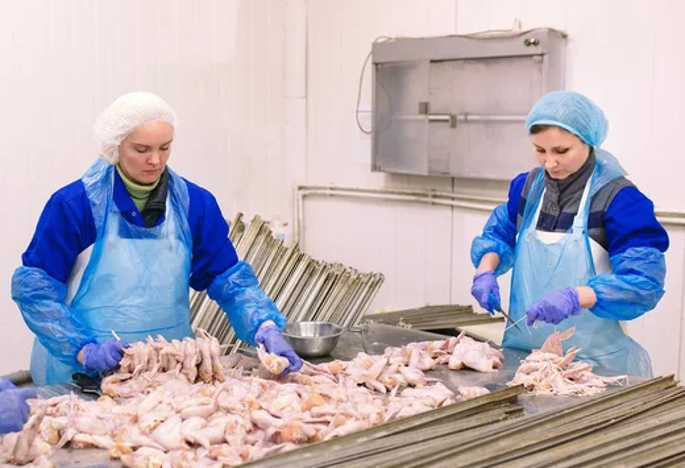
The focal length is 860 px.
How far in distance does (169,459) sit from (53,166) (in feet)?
10.6

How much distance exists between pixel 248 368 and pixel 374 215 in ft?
10.3

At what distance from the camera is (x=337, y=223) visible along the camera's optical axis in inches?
265

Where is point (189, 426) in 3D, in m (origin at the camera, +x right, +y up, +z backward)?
(-0.48, -0.60, -2.66)

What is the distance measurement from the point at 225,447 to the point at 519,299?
5.75 ft

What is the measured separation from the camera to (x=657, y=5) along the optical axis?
15.4 feet

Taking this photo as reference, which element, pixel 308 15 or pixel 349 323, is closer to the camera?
pixel 349 323

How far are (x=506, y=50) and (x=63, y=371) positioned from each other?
318cm

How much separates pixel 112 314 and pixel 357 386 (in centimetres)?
103

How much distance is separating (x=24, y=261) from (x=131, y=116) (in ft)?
2.35

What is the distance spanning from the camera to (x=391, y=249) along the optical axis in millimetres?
6344

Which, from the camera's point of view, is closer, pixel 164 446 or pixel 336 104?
pixel 164 446

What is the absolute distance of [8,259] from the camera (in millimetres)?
5125

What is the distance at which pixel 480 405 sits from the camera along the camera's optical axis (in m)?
2.81

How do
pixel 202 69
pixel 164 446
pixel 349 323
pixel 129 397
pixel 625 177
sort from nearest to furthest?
1. pixel 164 446
2. pixel 129 397
3. pixel 625 177
4. pixel 349 323
5. pixel 202 69

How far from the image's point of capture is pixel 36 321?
129 inches

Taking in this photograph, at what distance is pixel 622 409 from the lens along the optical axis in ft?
8.96

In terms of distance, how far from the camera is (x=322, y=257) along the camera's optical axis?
687cm

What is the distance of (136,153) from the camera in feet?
11.2

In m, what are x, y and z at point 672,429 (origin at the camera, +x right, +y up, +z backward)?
(0.98, -0.58, -2.55)

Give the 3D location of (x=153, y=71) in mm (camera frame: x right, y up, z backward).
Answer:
(-1281, 1098, -5793)

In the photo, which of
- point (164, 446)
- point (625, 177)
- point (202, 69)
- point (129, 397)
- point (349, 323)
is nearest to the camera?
point (164, 446)

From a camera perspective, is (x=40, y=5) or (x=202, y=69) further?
(x=202, y=69)
